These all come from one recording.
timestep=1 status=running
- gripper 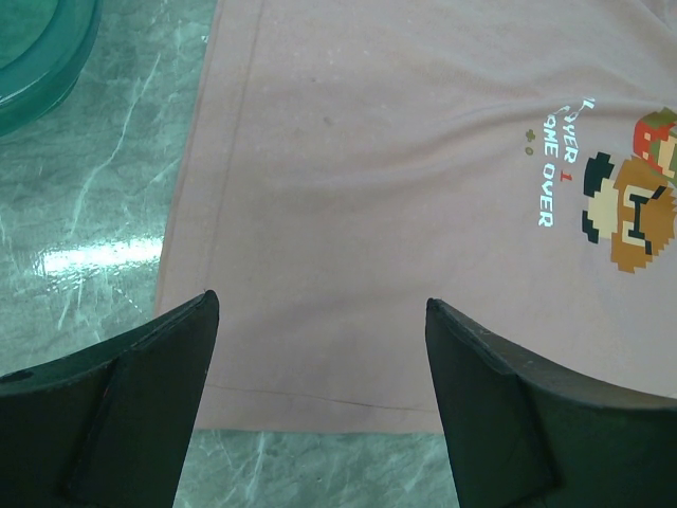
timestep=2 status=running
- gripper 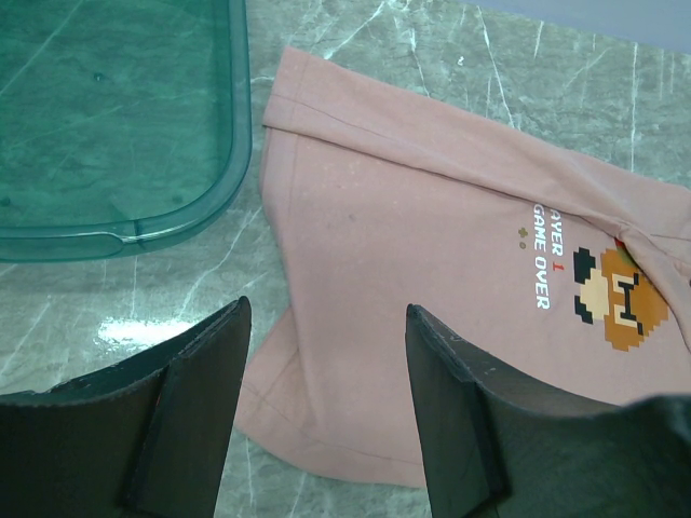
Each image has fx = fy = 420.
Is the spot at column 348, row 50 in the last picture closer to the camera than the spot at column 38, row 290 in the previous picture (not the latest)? nope
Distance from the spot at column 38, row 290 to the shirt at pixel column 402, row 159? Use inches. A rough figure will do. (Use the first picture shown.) 10 in
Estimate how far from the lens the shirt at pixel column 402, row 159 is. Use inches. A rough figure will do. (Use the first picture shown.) 12 in
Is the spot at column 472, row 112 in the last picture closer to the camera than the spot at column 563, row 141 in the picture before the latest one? nope
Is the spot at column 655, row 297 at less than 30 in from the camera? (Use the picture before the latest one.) yep
